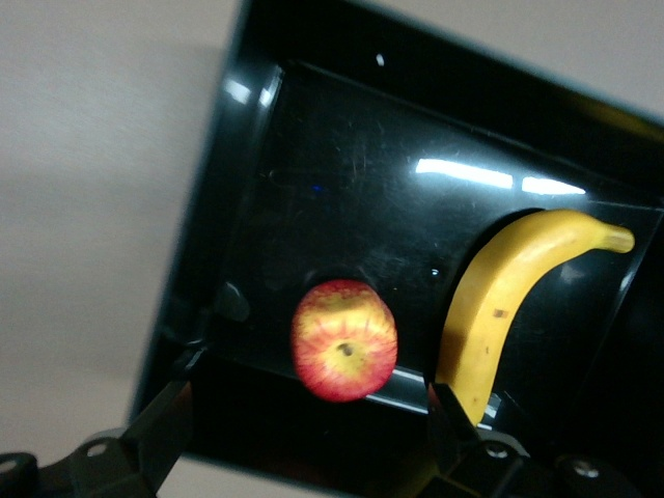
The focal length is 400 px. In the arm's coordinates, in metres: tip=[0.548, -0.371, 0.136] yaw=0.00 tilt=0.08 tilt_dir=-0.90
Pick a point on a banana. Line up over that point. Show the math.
Banana: pixel (543, 239)
Spot straight below the gripper: (311, 338)
Offset right in the image: about 0.153 m
Offset up in the image: about 0.052 m
Image right, in the arm's axes = (cos(yaw), sin(yaw)) = (cos(0.00), sin(0.00)) = (1.000, 0.000)
Image up, in the arm's axes = (-sin(yaw), cos(yaw)) = (0.000, 1.000)
Move = offset right * image right + offset up * image up = 0.153 * (1.000, 0.000) + 0.052 * (0.000, 1.000) = (0.153, 0.052) m
Target = tip + move = (0.548, -0.371) + (0.153, 0.052) = (0.701, -0.319) m
Length of the move = sqrt(0.153^2 + 0.052^2) = 0.162 m
Already lined up (within 0.02 m)? 0.162 >= 0.02, so no
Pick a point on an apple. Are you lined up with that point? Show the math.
Apple: pixel (344, 331)
Spot straight below the gripper: (311, 338)
Offset right in the image: about 0.020 m
Offset up in the image: about 0.004 m
Image right, in the arm's axes = (cos(yaw), sin(yaw)) = (cos(0.00), sin(0.00)) = (1.000, 0.000)
Image up, in the arm's axes = (-sin(yaw), cos(yaw)) = (0.000, 1.000)
Move = offset right * image right + offset up * image up = 0.020 * (1.000, 0.000) + 0.004 * (0.000, 1.000) = (0.020, 0.004) m
Target = tip + move = (0.548, -0.371) + (0.020, 0.004) = (0.568, -0.367) m
Length of the move = sqrt(0.020^2 + 0.004^2) = 0.02040 m
Lined up (within 0.02 m)? 0.02040 >= 0.02, so no
